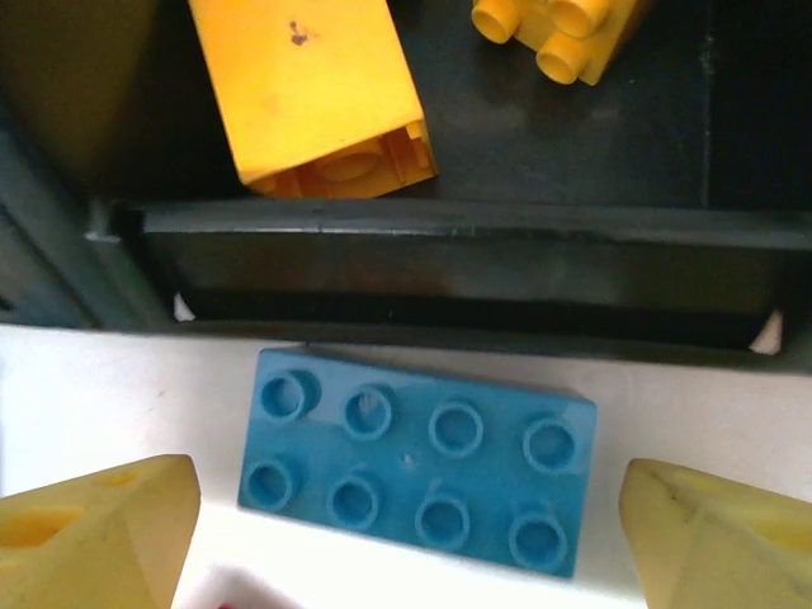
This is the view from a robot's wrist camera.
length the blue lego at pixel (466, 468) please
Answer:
I'd put the blue lego at pixel (466, 468) at 6.2 centimeters.
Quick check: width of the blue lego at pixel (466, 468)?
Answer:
3.1 centimeters or so.
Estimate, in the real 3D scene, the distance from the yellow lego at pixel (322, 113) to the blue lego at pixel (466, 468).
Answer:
Approximately 6.5 centimeters.
